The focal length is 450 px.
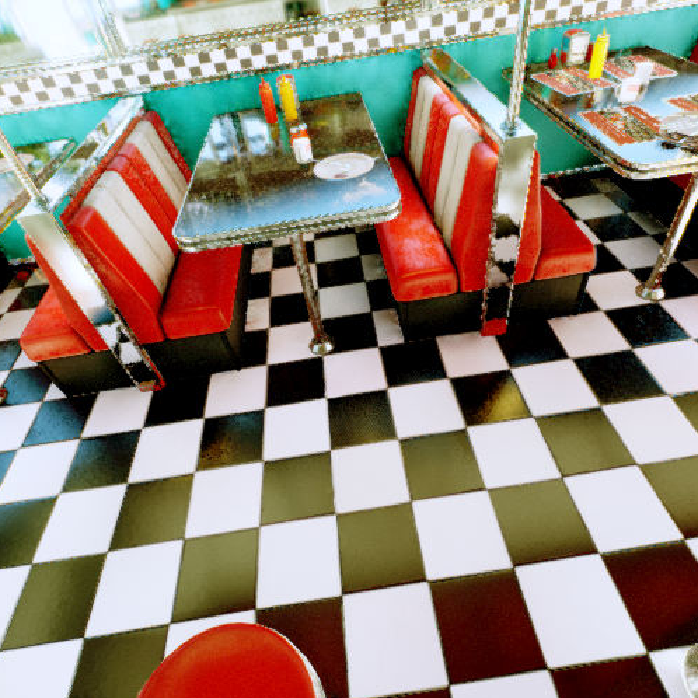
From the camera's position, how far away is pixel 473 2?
9.49 ft

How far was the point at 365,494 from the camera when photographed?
1971 millimetres

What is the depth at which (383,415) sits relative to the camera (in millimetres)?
2274

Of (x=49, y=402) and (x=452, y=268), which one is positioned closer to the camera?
(x=452, y=268)

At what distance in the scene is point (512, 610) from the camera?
1.56m

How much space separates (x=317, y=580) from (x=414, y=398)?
998mm

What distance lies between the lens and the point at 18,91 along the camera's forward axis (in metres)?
3.03

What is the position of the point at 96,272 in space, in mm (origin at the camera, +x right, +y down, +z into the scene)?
(-1169, -348, 2143)

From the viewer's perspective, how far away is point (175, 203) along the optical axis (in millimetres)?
2999

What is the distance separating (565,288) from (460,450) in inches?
44.8

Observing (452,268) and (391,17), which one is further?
(391,17)

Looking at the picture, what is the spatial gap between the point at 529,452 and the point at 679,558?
2.15 feet

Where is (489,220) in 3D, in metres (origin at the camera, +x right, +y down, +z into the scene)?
(0.67, -0.60, 2.14)

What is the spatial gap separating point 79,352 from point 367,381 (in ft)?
5.10

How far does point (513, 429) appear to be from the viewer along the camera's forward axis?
2.11 m

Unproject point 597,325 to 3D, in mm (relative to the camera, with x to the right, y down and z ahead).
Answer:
(1427, -128, 2526)

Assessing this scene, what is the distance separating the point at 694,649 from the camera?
4.51 ft

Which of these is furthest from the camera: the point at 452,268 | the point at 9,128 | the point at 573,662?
the point at 9,128

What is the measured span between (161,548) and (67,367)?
1230 millimetres

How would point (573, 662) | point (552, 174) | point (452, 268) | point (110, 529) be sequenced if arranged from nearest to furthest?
point (573, 662), point (110, 529), point (452, 268), point (552, 174)

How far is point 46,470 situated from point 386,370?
183 centimetres

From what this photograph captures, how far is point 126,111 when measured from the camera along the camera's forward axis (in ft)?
9.33
